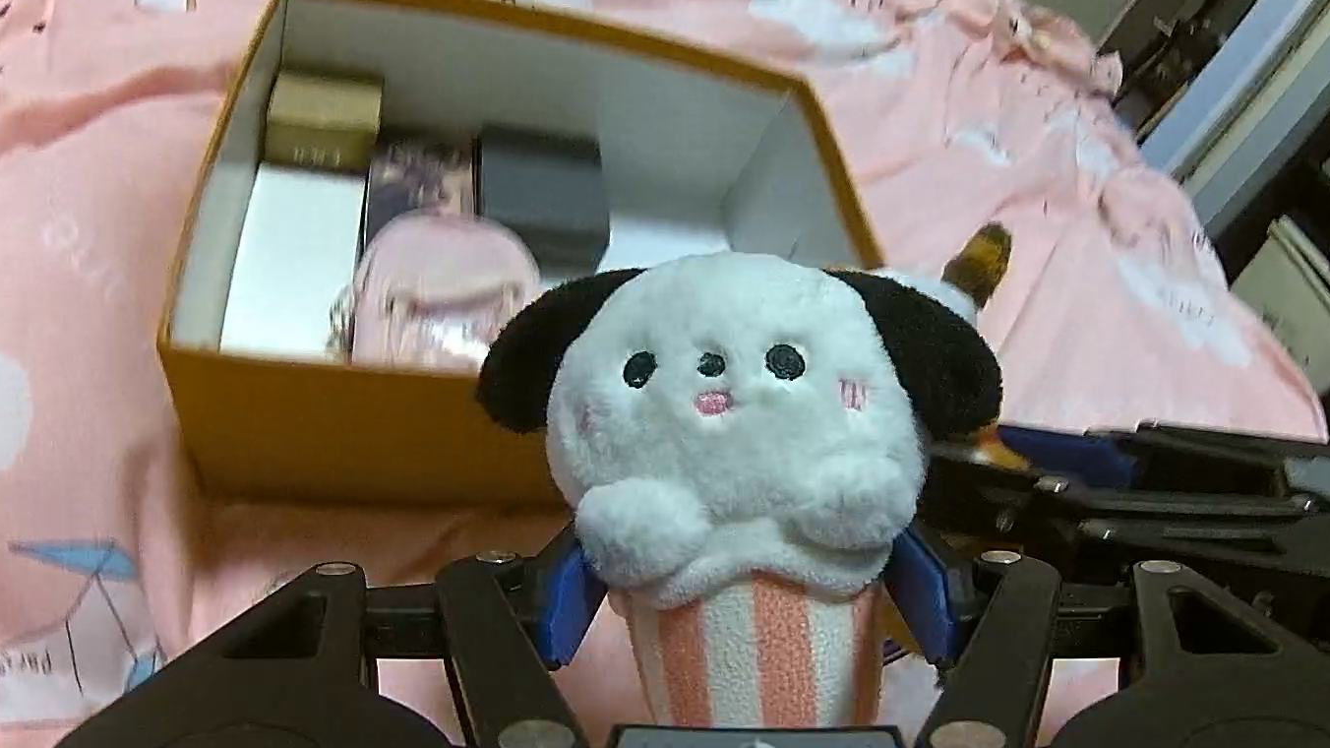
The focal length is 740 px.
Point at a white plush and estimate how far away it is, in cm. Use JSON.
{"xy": [694, 481], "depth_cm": 11.9}
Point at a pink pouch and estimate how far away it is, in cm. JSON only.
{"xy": [437, 285], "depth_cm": 27.7}
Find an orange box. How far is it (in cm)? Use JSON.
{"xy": [715, 148], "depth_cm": 43.8}
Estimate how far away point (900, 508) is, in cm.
12.2
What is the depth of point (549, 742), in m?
0.060
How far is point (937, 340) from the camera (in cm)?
14.3
